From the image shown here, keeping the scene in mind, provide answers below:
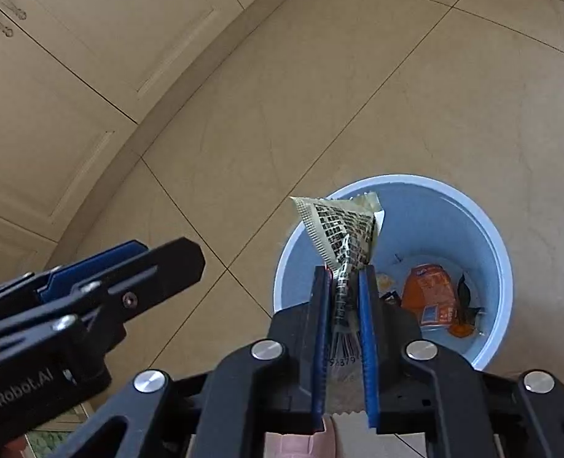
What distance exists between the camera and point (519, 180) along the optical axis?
21.32 inches

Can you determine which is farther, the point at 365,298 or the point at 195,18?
the point at 195,18

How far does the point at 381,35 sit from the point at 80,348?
34.56 inches

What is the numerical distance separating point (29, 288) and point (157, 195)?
81.8 centimetres

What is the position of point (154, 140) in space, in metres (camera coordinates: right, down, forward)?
(-0.364, -0.237, 1.007)

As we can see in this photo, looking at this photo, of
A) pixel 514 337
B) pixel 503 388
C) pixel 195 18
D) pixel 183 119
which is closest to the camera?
pixel 503 388

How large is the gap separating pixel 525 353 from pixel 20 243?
1181mm

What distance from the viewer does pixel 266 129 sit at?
0.827 metres

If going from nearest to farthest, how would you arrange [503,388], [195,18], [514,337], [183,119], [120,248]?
[503,388]
[120,248]
[514,337]
[195,18]
[183,119]

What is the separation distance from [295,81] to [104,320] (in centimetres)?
83.1

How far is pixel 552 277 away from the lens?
47.5 cm

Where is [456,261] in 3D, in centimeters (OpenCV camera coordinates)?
(26.0, 5.5, 52.9)

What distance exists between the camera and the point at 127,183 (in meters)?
1.009

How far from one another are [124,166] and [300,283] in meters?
0.766

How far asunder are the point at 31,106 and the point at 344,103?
0.728 metres

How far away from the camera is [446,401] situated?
62mm

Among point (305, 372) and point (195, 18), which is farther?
point (195, 18)

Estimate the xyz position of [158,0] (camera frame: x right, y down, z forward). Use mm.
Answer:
(-316, -522, 749)

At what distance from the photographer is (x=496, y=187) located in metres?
0.558

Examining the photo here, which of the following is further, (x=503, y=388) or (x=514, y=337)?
(x=514, y=337)

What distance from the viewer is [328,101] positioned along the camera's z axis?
77.3 centimetres

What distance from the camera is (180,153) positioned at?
36.95 inches

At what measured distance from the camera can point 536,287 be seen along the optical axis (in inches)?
19.08
